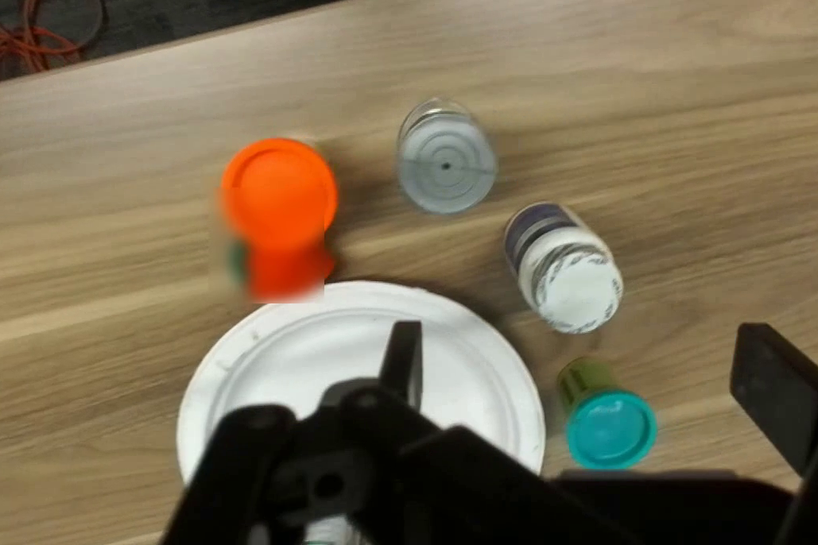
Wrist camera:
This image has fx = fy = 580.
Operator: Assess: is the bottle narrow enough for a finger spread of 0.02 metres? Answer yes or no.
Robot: no
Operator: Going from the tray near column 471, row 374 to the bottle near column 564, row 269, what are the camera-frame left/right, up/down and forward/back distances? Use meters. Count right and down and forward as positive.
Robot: (0.04, -0.07, -0.10)
